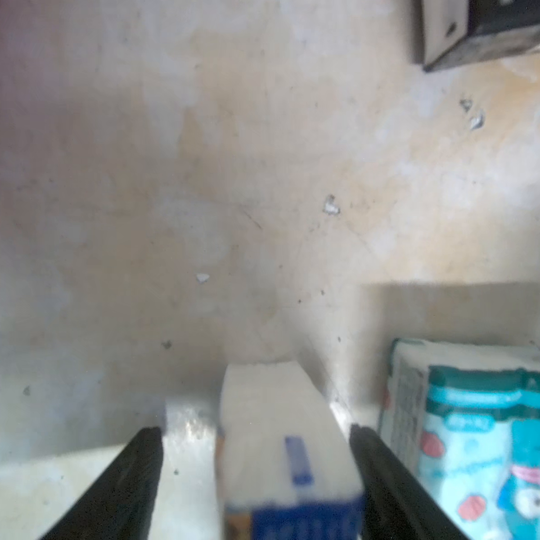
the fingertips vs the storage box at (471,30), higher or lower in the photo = lower
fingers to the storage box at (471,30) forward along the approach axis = 2.7 cm
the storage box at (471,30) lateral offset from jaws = 5.0 cm right
